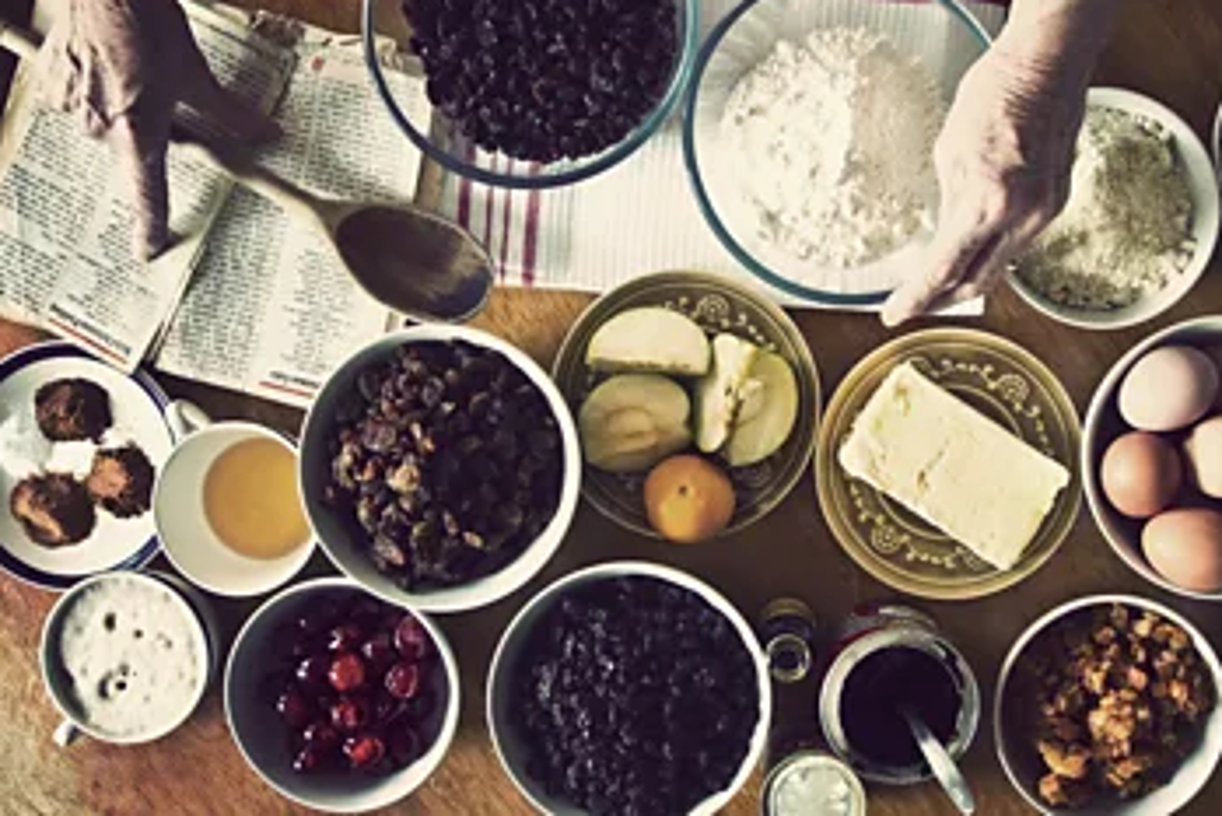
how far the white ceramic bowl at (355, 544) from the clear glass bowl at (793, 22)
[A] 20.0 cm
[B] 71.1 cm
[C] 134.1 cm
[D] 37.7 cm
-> [D]
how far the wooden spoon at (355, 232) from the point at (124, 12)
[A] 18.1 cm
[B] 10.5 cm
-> [A]
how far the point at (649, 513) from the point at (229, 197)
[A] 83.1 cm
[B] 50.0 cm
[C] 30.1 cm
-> [C]
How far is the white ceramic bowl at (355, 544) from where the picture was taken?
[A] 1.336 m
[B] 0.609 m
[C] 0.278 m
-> [A]
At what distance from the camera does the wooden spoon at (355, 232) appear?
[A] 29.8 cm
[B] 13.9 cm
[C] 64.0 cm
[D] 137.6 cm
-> [D]
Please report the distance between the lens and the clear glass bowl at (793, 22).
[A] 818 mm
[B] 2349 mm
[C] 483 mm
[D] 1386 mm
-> [D]
